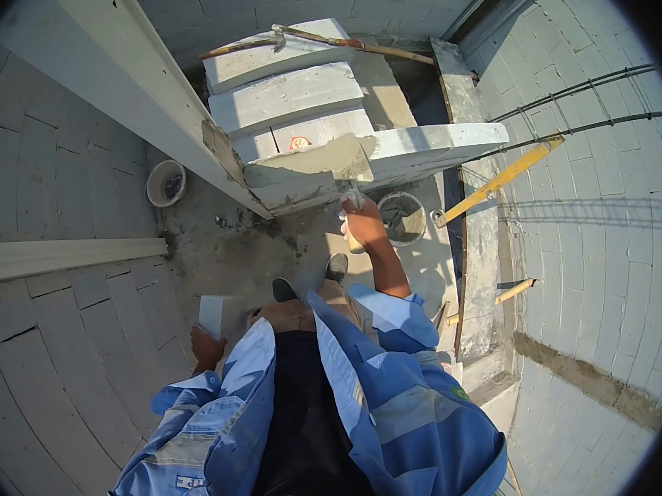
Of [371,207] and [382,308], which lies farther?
[371,207]

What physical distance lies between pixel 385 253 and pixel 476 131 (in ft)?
1.895

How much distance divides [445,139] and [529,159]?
422 mm

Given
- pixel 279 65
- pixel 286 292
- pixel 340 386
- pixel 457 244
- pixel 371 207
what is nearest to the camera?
pixel 340 386

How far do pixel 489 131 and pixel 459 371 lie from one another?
1.548 m

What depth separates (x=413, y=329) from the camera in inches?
15.38

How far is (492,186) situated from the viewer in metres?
0.922

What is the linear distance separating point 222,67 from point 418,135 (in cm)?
74.9

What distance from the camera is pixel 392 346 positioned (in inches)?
16.33

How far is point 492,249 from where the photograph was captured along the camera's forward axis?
1.431 metres

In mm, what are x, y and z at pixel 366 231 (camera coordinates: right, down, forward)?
(64, -31, 459)

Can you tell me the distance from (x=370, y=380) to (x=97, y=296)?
3.040ft

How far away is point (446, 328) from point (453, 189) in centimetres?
165.2

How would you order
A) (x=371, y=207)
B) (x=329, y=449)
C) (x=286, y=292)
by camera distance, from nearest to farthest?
(x=329, y=449) → (x=371, y=207) → (x=286, y=292)

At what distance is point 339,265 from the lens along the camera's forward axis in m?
1.369

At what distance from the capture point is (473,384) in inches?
71.87

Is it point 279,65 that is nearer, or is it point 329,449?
point 329,449

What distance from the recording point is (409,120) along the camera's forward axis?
140.3 centimetres

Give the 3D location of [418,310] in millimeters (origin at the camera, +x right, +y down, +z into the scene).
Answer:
(151, 105, 407)

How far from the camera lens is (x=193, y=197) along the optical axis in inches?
50.05

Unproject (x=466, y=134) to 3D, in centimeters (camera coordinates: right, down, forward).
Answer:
(42.3, -35.0, 64.9)

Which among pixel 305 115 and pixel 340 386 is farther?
pixel 305 115

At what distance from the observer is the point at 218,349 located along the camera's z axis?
0.608m
